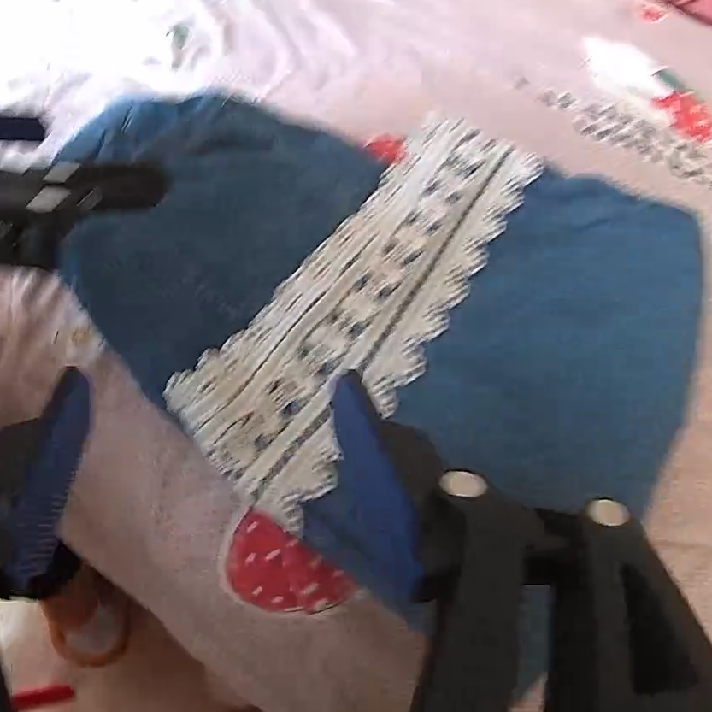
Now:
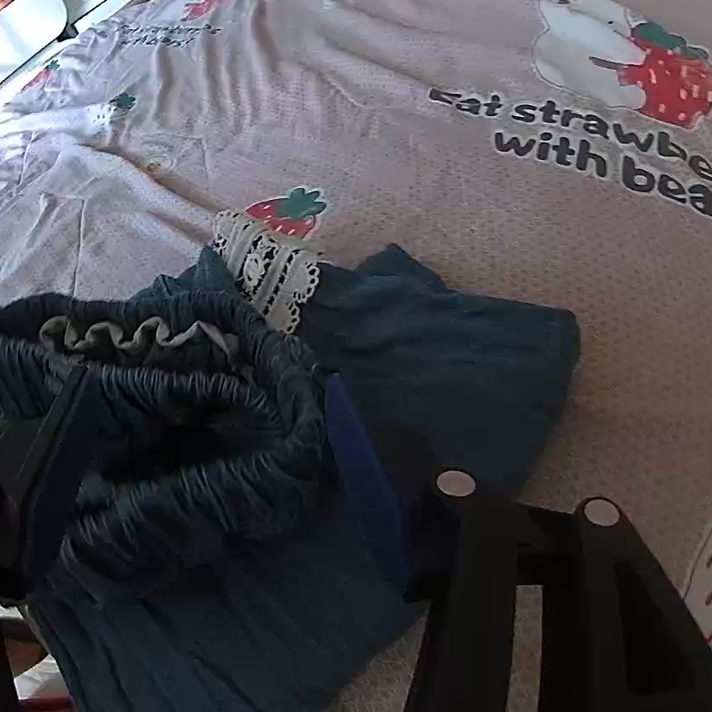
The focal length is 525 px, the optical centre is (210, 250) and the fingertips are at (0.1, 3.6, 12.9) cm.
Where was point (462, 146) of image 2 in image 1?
[554, 124]
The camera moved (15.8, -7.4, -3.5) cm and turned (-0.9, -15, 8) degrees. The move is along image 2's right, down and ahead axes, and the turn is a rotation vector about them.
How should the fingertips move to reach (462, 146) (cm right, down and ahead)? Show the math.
Match in image 1: (554, 124)
Lens distortion: too large to triangulate
Estimated depth ≈ 27.1 cm
Right of the camera ≈ 14.4 cm
Down from the camera ≈ -5.9 cm
Offset = (right, down, depth) − fingertips = (14.4, -5.9, 27.1) − (0.1, 3.6, 12.9) = (14.3, -9.5, 14.2) cm
Between the fingers? no
